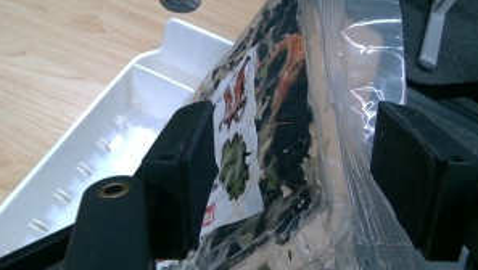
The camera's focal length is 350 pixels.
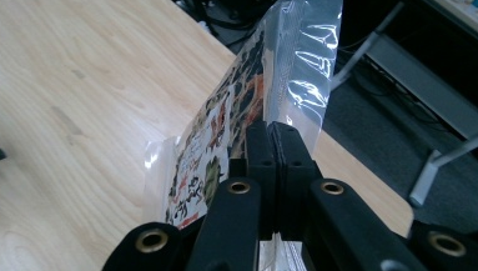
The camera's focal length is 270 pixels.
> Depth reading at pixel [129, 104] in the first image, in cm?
About 31.4cm
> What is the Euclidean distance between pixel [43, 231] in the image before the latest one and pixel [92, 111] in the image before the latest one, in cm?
About 9.5cm
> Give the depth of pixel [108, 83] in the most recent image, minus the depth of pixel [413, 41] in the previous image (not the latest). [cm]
-89.2cm
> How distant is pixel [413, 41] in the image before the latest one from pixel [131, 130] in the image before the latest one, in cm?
About 133.9cm
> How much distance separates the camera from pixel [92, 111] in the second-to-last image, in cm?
About 27.4cm
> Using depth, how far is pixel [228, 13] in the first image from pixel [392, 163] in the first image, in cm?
About 36.5cm
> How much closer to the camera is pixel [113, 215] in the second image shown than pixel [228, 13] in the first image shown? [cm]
7.7cm
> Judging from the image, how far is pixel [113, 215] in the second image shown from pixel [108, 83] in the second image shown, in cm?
About 21.8cm
